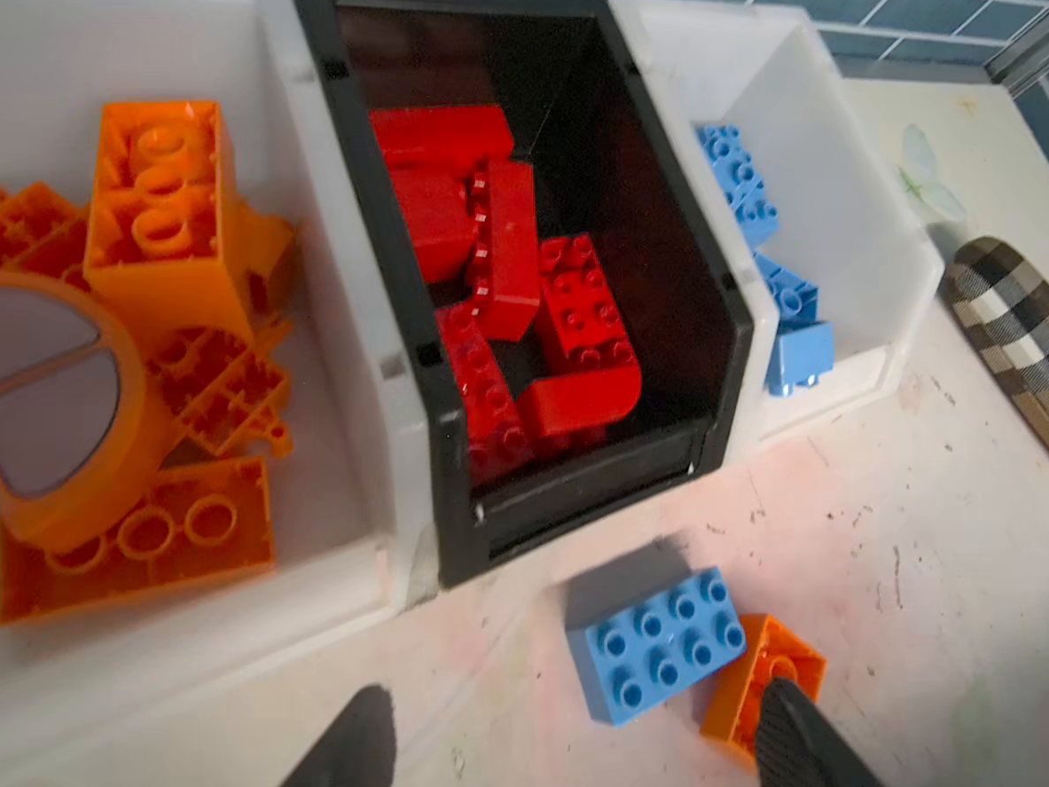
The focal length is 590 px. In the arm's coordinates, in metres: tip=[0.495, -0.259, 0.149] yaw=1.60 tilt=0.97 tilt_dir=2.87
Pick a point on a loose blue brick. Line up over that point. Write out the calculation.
Loose blue brick: pixel (656, 642)
Spot straight below the gripper: (424, 672)
Error right in the image ~ 0.080 m
Error up in the image ~ 0.008 m
Image right, in the arm's axes = (cos(yaw), sin(yaw)) = (cos(1.60), sin(1.60)) = (-0.029, 1.000)
Image up, in the arm's axes = (-sin(yaw), cos(yaw)) = (-1.000, -0.029)
Move = error right * image right + error up * image up = 0.080 * (-0.029, 1.000) + 0.008 * (-1.000, -0.029) = (-0.010, 0.080) m
Target = tip + move = (0.495, -0.259) + (-0.010, 0.080) = (0.485, -0.179) m
Length of the move = sqrt((-0.010)**2 + 0.080**2) = 0.081 m
Lined up already (within 0.02 m)? 0.081 >= 0.02, so no
